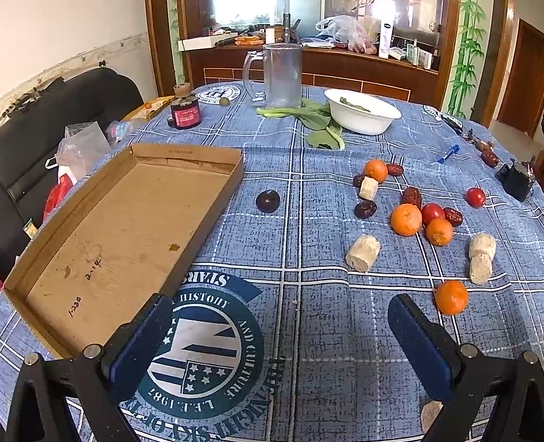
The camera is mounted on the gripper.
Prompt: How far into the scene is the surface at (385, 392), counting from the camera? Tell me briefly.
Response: Around 148 millimeters.

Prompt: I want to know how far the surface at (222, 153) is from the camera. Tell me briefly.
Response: 324 millimeters from the camera.

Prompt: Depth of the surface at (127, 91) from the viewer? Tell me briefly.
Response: 1083 millimeters, roughly.

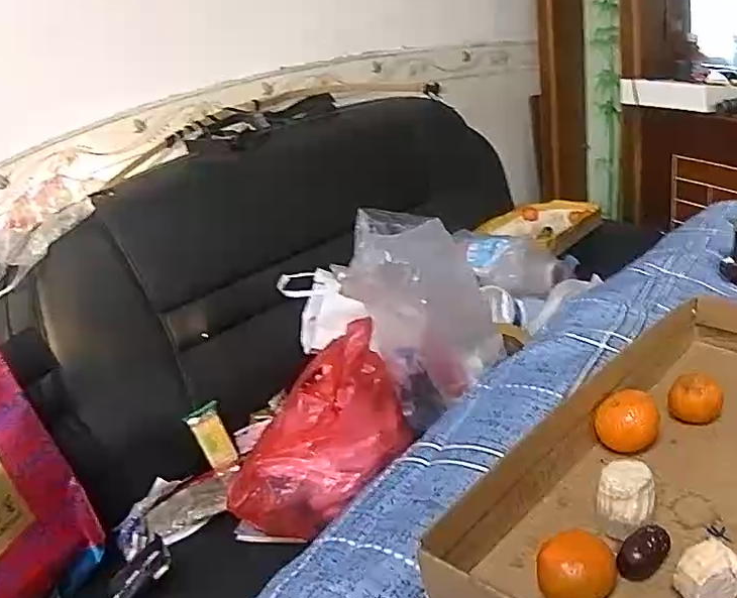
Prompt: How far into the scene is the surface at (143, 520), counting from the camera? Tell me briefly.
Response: Around 838 millimeters.

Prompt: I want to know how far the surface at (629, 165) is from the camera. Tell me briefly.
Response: 1370 millimeters from the camera.

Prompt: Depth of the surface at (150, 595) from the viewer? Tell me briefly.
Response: 713 millimeters, roughly.

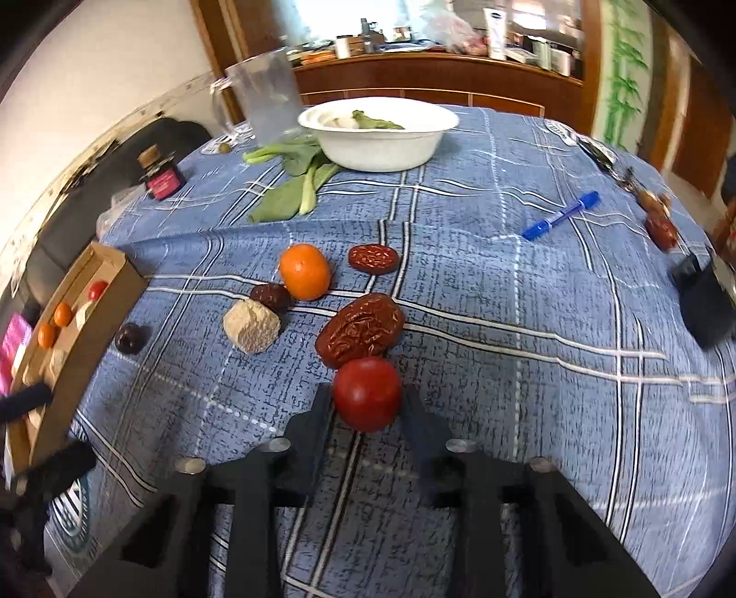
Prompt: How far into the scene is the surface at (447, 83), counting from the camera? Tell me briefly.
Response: Around 540 millimeters.

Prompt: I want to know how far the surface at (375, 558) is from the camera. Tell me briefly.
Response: 87 millimeters from the camera.

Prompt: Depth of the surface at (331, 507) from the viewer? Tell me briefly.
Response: 104 millimeters, roughly.

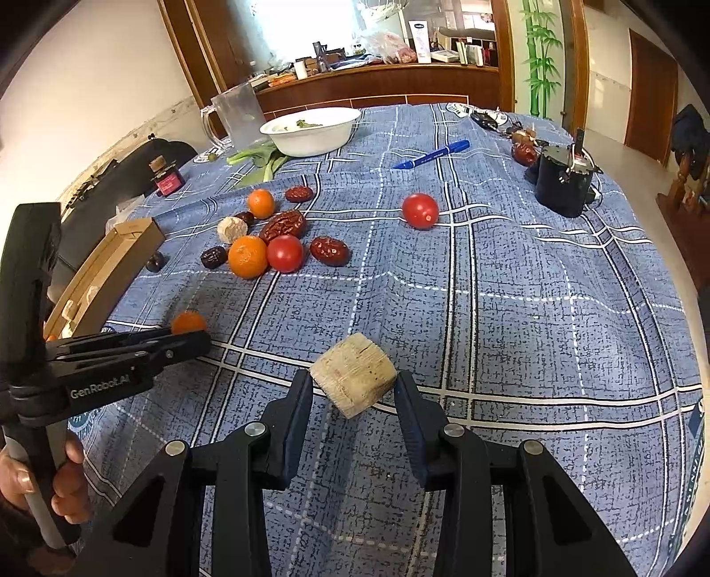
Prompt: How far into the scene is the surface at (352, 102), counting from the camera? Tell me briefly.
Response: Around 763 millimeters.

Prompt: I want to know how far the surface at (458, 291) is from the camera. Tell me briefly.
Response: 171 millimeters from the camera.

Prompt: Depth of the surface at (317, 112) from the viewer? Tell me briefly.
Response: 379 millimeters, roughly.

